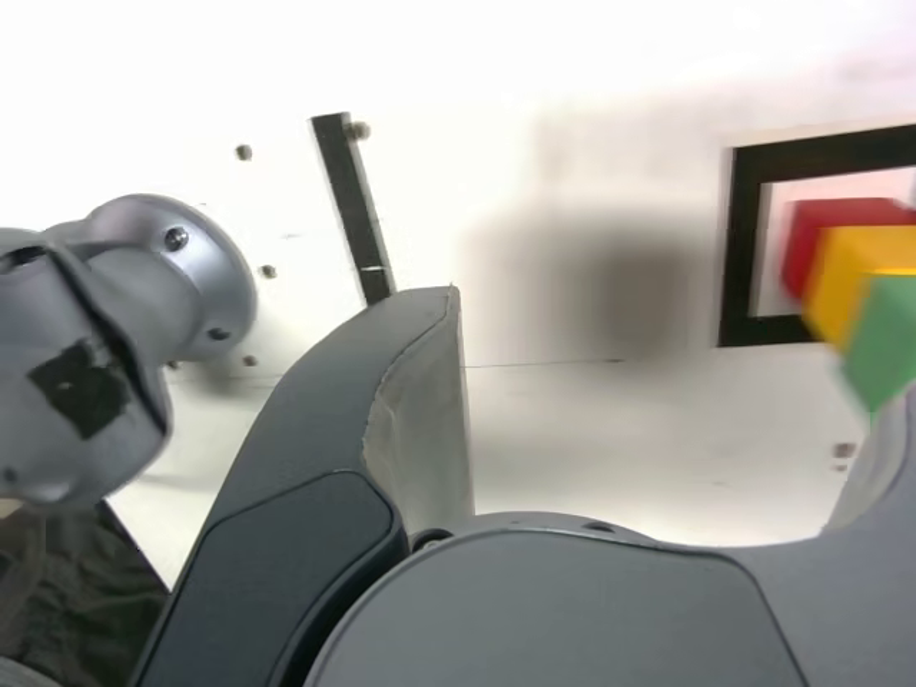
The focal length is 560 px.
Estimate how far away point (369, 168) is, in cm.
27.7
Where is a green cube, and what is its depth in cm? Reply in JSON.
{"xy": [873, 354], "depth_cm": 19.5}
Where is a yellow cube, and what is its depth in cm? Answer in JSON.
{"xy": [853, 254], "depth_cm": 20.5}
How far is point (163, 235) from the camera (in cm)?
29.7
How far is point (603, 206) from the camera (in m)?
0.27
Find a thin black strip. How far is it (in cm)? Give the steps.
Pixel: (341, 158)
Edges: (337, 212), (372, 202)
Apparent size = sqrt((372 - 337)^2 + (212 - 202)^2) = 36 px
True size: about 1.9 cm
Depth = focal length * true size / apparent size = 560 * 1.9 / 36 = 29.6 cm
